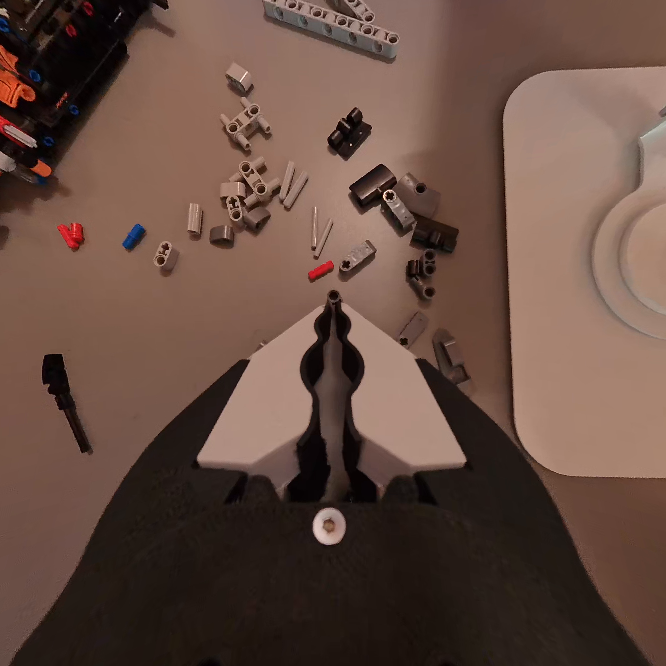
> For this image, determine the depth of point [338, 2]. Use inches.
The depth is 6.6 in.
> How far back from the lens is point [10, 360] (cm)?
It's roughly 16.5 cm from the lens.
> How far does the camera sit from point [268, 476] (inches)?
Point [268, 476] sits about 2.6 in away.
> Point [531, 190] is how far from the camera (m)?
Roughly 0.158 m.
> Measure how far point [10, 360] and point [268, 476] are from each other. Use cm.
It comes to 20.2 cm.
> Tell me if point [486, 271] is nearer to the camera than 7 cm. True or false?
false
